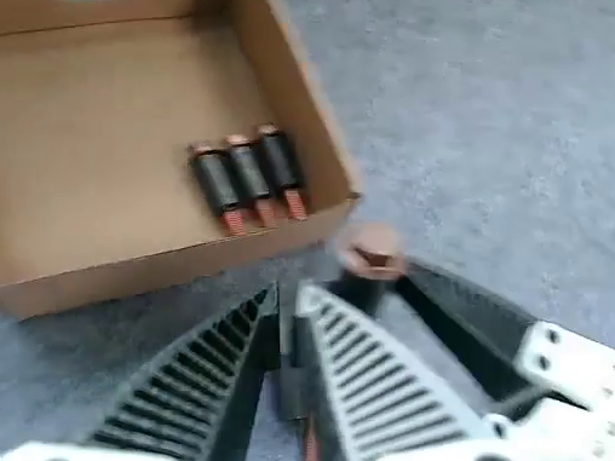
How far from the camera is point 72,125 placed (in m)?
0.321

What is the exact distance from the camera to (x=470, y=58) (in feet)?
1.391

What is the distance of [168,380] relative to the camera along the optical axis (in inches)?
3.63

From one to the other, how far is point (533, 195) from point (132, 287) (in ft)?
0.898

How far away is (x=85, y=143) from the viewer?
319 millimetres

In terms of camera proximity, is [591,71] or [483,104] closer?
[483,104]

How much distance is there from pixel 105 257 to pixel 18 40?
0.495 feet

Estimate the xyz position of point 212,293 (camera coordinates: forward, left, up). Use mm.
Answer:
(306, 53, -35)

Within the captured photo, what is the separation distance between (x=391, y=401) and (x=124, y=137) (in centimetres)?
28.0

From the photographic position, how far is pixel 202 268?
0.950 ft

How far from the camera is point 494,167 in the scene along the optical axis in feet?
1.259

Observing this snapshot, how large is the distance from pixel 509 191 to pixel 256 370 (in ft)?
1.025

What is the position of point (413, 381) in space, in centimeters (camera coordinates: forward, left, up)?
(9.2, -1.8, -2.5)

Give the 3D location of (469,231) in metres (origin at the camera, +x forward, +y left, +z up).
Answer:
(0.359, -0.106, -0.001)

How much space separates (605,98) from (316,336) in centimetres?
43.8

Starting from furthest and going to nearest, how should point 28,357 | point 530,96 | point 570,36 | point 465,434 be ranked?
point 570,36
point 530,96
point 28,357
point 465,434

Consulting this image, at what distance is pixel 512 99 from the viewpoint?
0.416 meters

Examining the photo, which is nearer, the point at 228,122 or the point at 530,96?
the point at 228,122

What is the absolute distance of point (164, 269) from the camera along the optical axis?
26.9cm

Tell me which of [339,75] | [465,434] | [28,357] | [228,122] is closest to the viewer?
[465,434]

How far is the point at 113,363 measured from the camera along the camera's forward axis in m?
0.281

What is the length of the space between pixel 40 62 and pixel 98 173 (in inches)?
3.27

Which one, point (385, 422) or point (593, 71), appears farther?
point (593, 71)
